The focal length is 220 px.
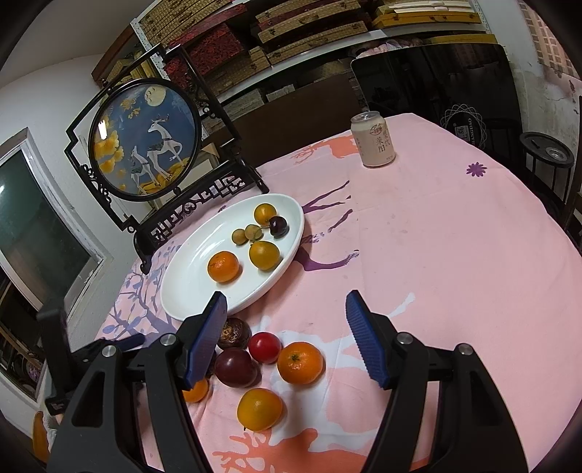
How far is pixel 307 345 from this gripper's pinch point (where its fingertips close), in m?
0.067

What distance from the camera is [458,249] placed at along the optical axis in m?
0.175

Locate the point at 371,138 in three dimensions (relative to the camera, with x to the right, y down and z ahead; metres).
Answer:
(0.137, -0.163, 0.324)

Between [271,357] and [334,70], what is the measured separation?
1.223 metres

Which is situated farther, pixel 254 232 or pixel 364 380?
pixel 254 232

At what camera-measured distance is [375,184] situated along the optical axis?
1.058 feet

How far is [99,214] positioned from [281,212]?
1.370 m

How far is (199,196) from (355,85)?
91.3 cm

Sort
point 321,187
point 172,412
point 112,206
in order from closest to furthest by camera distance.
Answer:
point 172,412
point 321,187
point 112,206

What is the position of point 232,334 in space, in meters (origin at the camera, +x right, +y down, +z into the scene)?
(-0.058, 0.101, 0.215)

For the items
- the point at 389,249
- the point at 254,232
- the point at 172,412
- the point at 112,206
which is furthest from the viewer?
the point at 112,206

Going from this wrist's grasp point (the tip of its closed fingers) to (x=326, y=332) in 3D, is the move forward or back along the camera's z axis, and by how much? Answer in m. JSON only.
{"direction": "forward", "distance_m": 0.063}

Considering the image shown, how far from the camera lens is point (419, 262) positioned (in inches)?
7.55

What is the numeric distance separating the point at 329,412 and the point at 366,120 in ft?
1.269

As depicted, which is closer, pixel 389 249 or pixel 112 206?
pixel 389 249

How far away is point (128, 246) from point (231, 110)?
107.9cm

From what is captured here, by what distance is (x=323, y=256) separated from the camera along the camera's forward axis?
0.265m

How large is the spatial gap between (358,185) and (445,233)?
6.88 inches

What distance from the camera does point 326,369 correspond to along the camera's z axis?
6.48 inches

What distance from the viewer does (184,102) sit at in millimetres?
408

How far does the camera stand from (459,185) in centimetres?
22.5

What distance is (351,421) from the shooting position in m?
0.120

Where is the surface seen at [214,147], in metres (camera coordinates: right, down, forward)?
(-0.424, -0.521, 1.167)

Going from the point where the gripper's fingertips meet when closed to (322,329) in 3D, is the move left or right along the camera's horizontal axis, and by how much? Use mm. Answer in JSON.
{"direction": "right", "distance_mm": 31}

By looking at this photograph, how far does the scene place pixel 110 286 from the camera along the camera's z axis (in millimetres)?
1034

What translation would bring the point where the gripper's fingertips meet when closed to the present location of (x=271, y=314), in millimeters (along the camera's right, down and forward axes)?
(-19, 48, 107)

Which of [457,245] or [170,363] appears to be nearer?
[170,363]
